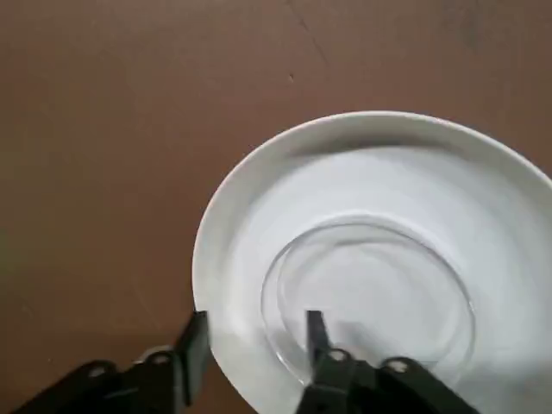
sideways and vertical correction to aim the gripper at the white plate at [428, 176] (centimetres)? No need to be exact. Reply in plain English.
Roughly 8 cm right and 7 cm up.
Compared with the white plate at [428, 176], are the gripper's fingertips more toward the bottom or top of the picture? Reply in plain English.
The gripper's fingertips are nearer the bottom of the picture than the white plate at [428, 176].
